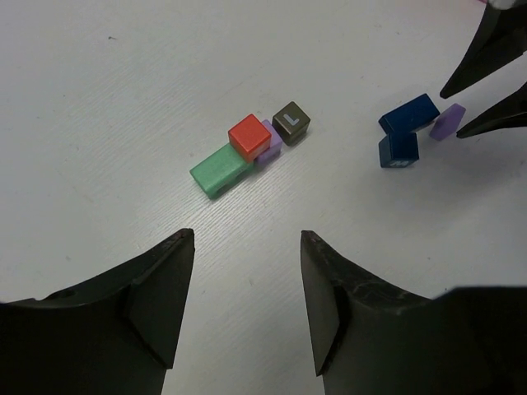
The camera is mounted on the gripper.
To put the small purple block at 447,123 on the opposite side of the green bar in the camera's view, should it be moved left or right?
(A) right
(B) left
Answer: B
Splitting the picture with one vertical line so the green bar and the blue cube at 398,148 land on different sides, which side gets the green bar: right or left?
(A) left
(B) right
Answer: A
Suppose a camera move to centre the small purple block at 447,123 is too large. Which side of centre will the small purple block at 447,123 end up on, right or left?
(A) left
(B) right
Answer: A
